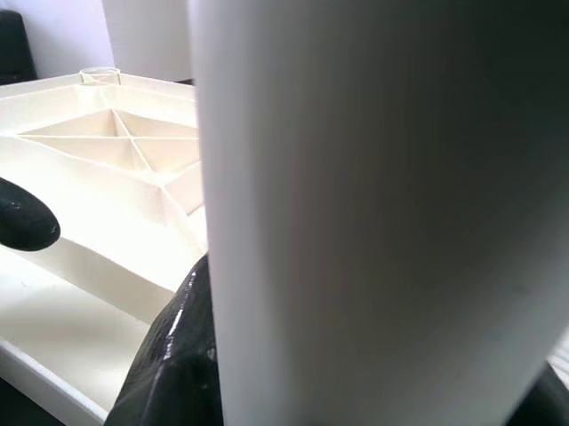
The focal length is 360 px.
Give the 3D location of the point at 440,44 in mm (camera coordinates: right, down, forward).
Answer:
(24, -25, 54)

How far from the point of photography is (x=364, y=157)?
0.061m

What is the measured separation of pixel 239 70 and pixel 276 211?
0.088 ft

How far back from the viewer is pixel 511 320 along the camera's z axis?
0.240 feet

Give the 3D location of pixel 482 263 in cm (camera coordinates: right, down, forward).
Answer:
(3.7, 1.0, 6.6)

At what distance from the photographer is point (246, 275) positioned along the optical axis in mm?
73

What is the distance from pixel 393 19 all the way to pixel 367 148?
0.065 feet

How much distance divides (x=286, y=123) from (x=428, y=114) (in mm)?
24

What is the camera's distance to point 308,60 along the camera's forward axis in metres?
0.060

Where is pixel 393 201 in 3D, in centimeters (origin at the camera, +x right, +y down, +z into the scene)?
(1.9, -0.1, 6.3)

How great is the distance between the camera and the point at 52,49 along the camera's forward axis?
795mm

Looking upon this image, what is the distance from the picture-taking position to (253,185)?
68mm

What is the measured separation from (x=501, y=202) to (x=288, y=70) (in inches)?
1.72

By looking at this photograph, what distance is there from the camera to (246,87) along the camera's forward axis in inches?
2.58

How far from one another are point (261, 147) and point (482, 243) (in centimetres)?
4.4

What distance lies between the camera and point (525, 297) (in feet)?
0.231

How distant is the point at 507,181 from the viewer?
0.198 ft

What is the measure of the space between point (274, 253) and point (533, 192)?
0.047 meters
